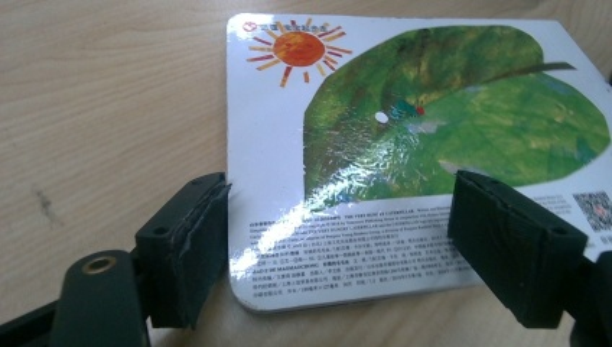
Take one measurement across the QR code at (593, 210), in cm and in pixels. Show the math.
Real size ≈ 1.3 cm
Edges: (592, 192), (596, 230)
Size in the image = √((596 - 592)² + (230 - 192)²) = 38 px
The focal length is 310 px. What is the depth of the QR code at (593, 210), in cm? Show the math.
Depth = focal length · real size / size in the image = 310 · 1.3 / 38 = 10.6 cm
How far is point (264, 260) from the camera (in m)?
0.086
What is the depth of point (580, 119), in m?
0.127
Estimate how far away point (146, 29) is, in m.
0.146
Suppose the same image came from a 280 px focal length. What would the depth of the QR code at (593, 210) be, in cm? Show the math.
Depth = focal length · real size / size in the image = 280 · 1.3 / 38 = 9.6 cm
